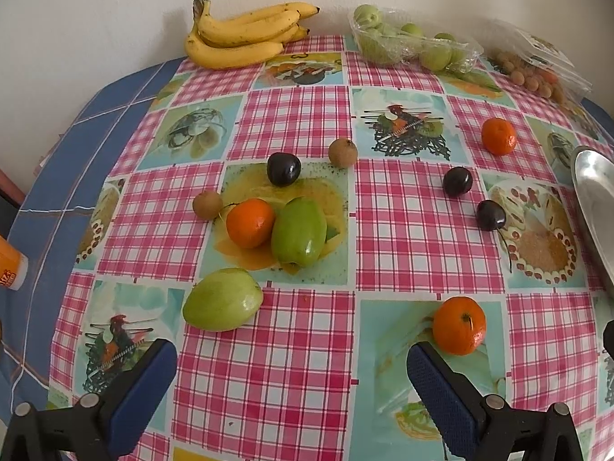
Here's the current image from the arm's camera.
Would a person facing the camera need to reach to their left to get the orange @ (459,320)? yes
Of the green mango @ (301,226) and the orange @ (459,320), how many sit further left in the photo than the orange @ (459,320): one or none? one
